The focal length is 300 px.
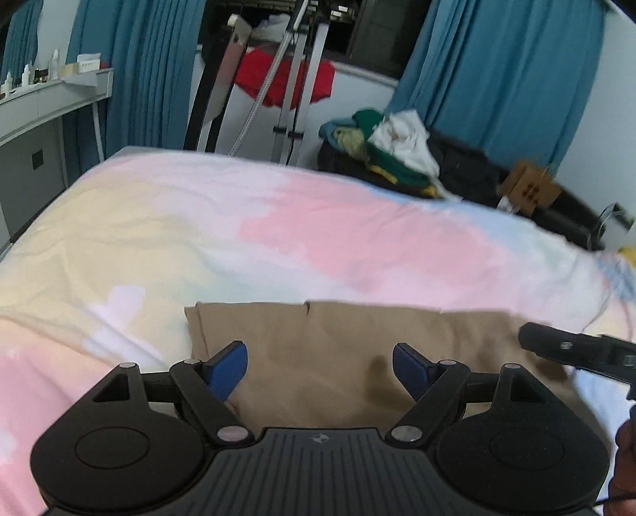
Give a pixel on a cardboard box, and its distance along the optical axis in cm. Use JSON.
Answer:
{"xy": [531, 188], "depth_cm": 122.6}

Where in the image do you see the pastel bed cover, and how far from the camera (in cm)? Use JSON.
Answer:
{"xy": [198, 222], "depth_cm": 33.7}

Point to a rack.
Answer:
(299, 76)

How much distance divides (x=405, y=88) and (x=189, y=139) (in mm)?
1030

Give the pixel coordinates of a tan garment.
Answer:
(350, 349)

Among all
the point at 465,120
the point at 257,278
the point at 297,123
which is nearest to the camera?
the point at 257,278

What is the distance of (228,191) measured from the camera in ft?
1.31

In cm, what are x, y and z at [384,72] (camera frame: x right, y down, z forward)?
(34.3, -108.1, 130.3)

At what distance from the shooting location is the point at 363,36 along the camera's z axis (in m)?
1.19

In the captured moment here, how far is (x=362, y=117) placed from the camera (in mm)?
1185

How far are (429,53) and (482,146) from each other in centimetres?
58.4

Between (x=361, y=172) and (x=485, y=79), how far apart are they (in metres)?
0.91

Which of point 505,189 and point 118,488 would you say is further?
point 505,189

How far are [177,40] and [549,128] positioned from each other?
213.5 centimetres

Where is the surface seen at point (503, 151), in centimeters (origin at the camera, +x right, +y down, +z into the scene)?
(101.7, -68.3, 133.0)

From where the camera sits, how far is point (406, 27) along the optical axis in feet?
3.73

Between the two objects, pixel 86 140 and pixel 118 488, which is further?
pixel 86 140

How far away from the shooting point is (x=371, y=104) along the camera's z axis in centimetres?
136.8

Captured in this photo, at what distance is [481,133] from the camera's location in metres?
1.30

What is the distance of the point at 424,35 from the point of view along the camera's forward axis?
0.99m

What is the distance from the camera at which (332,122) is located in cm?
123.0
